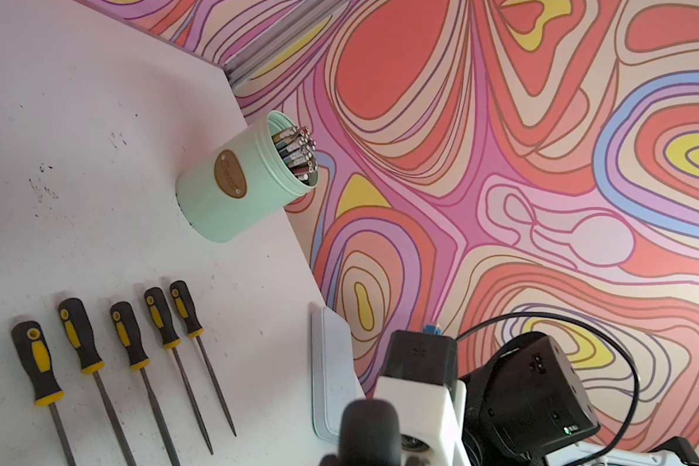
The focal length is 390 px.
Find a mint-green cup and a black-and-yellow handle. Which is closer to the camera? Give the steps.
Mint-green cup: pixel (243, 183), depth ~ 47.9 cm
Black-and-yellow handle: pixel (28, 337), depth ~ 29.6 cm
Depths: 29.6 < 47.9
Closer to the camera: black-and-yellow handle
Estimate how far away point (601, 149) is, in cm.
63.2
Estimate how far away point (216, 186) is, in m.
0.487
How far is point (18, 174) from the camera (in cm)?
34.9
